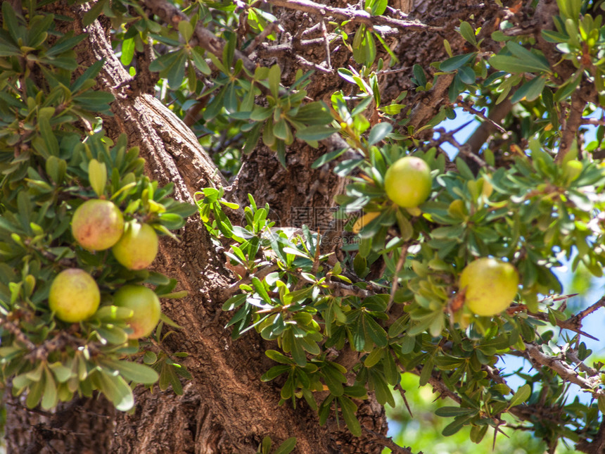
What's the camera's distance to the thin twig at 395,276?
55.7cm from the camera.
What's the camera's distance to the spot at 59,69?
65.2cm from the camera.
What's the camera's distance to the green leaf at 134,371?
52.4cm from the camera.
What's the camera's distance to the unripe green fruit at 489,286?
50.3cm from the camera.
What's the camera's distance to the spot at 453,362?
73.4cm from the camera.
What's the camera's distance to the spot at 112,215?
52.0cm from the camera.
